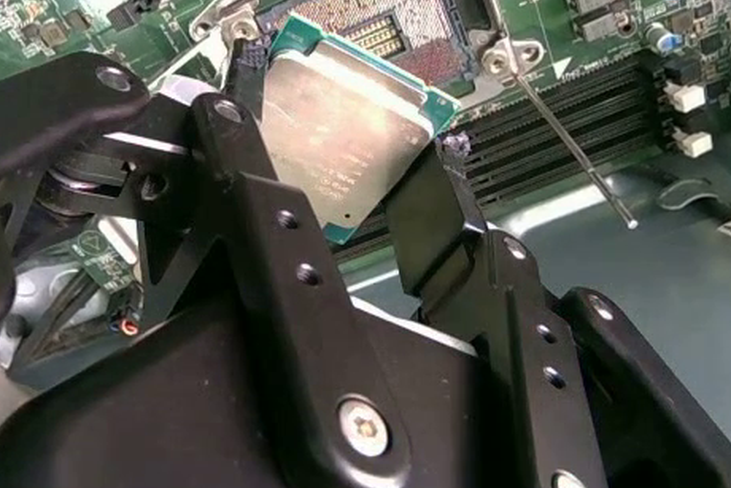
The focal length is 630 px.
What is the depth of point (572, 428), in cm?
8.0
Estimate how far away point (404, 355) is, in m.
0.087
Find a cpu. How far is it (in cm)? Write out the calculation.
Position in the image: (345, 132)
Edges: (267, 56), (401, 177)
Span in the image = √((401 - 267)² + (177 - 56)²) = 181 px
Actual span ≈ 4.4 cm
Depth = focal length × actual span / span in the image = 630 × 4.4 / 181 = 15.3 cm
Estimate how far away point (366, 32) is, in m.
0.204
